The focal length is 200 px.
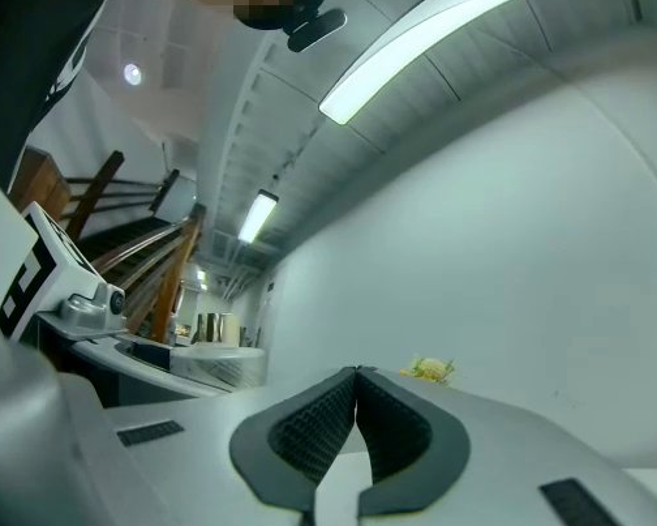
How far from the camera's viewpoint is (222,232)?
120.19 inches

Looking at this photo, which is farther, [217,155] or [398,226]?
[217,155]

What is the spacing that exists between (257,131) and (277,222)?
4.621 feet

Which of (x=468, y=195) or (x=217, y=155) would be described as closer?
(x=468, y=195)

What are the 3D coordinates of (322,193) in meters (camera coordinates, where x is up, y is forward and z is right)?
(0.764, 2.121, -0.076)

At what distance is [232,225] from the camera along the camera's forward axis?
2987mm

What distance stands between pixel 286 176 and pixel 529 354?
7.262 ft

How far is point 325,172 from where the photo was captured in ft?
6.021

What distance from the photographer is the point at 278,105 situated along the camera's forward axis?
1246mm

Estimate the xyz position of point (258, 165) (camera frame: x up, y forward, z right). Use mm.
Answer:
(972, 1851, -722)

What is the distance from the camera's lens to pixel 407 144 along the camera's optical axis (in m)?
1.245

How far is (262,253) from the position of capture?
3531 mm

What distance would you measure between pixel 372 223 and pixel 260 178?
4.685ft

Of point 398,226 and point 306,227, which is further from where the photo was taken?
point 306,227

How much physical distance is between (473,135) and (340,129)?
0.989 metres

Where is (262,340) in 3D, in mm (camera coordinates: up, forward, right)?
(-981, 2437, -864)

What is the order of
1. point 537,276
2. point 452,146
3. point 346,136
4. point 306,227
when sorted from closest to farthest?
point 537,276 → point 452,146 → point 346,136 → point 306,227

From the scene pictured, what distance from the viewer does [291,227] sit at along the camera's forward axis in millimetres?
2872

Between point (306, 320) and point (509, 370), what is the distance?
1.430m

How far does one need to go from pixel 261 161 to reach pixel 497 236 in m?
1.999

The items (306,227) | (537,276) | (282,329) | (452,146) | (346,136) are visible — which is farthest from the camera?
(306,227)

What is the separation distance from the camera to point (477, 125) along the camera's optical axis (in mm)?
728

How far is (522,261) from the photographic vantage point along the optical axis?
1.453 feet
